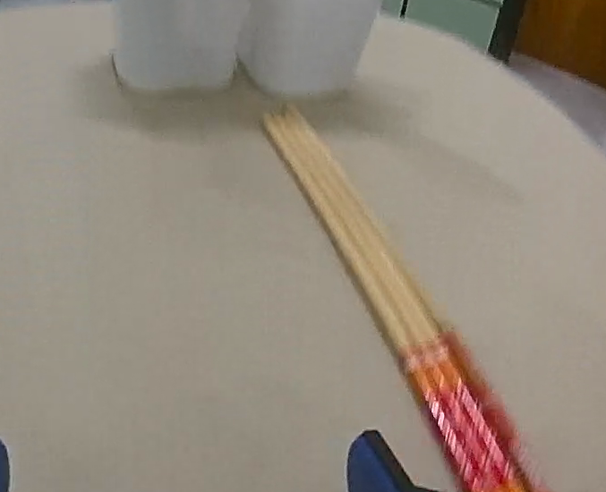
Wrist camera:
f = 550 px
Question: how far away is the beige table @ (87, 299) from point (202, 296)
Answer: approximately 39 millimetres

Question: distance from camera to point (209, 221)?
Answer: approximately 212 millimetres

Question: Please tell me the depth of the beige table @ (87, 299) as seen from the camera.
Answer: approximately 170 millimetres

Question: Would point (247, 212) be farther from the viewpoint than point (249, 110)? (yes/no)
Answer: no

